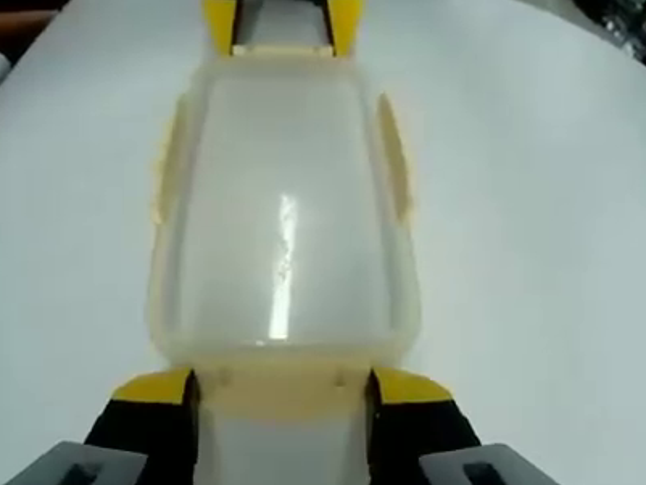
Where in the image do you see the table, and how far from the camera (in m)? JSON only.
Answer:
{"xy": [566, 232], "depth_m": 0.171}

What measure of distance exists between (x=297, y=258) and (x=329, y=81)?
119 millimetres

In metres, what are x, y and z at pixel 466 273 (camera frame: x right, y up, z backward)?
(0.069, -0.016, -0.153)

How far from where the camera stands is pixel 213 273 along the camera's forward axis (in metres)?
0.138

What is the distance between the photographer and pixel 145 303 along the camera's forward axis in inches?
5.13

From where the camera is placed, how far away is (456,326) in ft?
0.466

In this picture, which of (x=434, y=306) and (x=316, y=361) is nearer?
(x=316, y=361)

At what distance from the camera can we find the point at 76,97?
0.570 feet

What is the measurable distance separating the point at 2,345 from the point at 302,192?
0.175 meters

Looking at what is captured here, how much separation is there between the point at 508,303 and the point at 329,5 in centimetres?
19.1

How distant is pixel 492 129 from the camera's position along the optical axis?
0.196 metres

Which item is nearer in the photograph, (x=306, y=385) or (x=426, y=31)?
(x=306, y=385)

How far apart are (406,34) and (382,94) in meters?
0.090

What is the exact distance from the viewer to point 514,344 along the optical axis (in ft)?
0.462

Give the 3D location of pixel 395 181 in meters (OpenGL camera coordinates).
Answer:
(0.037, 0.030, -0.168)

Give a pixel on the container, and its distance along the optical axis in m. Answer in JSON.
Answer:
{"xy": [279, 216], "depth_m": 0.150}

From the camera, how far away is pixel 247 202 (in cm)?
15.4

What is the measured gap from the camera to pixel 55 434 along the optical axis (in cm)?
9.8

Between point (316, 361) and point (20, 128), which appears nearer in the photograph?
point (316, 361)
